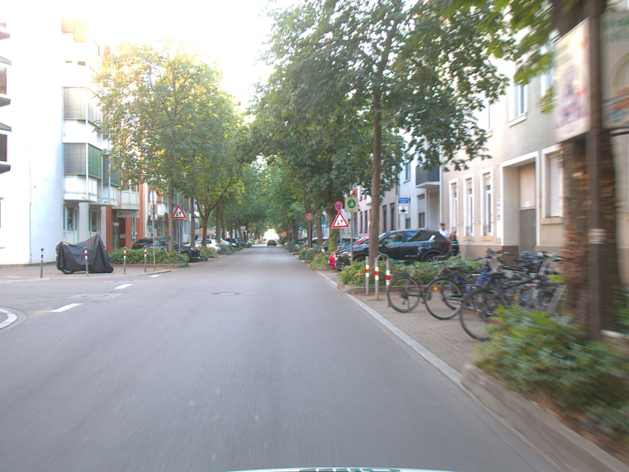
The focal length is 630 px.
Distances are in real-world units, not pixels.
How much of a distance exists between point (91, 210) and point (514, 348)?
37.4 metres

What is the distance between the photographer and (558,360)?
4.86 m

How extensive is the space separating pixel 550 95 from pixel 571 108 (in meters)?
0.59

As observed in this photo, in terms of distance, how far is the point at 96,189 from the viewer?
36144 mm

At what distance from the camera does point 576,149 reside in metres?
5.71

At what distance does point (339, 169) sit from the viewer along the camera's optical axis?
93.4 ft

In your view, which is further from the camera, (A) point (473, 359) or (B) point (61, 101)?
(B) point (61, 101)

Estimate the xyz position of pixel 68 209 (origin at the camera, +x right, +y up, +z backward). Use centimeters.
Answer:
(-1455, 147, -3763)

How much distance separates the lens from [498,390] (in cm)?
570

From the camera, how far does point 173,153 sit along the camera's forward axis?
1232 inches

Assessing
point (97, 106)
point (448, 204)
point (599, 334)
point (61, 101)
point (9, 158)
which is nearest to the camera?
point (599, 334)

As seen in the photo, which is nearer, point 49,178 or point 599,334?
point 599,334

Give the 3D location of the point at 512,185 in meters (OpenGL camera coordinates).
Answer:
(7.48, 1.83, -23.90)

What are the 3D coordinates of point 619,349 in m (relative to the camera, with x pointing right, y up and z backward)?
(2.19, -0.77, -4.57)

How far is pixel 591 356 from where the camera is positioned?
4999 millimetres

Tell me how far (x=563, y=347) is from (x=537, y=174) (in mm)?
16366

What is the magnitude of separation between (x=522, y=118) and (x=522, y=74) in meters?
15.9

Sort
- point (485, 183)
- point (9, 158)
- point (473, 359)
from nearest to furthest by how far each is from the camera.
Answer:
point (473, 359) < point (485, 183) < point (9, 158)

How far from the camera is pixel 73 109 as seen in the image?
1340 inches

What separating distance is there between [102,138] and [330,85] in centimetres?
2501

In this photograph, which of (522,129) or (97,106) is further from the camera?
(97,106)

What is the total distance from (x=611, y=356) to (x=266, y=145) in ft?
85.8

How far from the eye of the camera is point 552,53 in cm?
593
